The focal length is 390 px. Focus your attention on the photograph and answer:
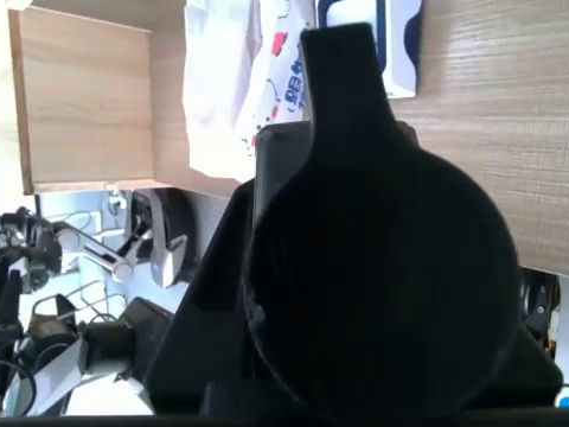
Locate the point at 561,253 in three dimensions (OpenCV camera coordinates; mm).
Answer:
(232, 33, 322)

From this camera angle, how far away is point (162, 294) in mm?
2139

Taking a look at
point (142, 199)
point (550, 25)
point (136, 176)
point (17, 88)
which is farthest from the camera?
point (142, 199)

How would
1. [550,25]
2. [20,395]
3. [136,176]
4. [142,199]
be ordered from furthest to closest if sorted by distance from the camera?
[142,199] > [136,176] > [20,395] > [550,25]

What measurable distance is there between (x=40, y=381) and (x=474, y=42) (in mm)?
679

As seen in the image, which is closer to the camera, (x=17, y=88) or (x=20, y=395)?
(x=20, y=395)

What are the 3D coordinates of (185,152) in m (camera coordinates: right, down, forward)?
(-0.196, -0.122, 0.774)

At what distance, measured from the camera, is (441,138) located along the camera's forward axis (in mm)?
387

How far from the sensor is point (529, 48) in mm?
326

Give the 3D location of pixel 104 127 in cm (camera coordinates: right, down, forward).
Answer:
(-37.4, -18.0, 81.2)

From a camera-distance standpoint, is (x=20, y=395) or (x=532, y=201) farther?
(x=20, y=395)

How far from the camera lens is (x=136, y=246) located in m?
2.062

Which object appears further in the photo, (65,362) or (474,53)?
(65,362)

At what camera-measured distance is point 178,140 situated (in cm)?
79.0

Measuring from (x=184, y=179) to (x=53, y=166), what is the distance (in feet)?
0.827

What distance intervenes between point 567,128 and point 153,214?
187.8 centimetres

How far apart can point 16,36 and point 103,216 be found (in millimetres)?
2178

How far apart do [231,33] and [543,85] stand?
1.363 feet

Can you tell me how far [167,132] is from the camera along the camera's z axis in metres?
0.809

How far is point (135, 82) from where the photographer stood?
833 mm

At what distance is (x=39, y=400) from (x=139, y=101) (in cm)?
59.1

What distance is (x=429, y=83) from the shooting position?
1.287 ft

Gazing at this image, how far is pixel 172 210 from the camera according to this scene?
1932 mm
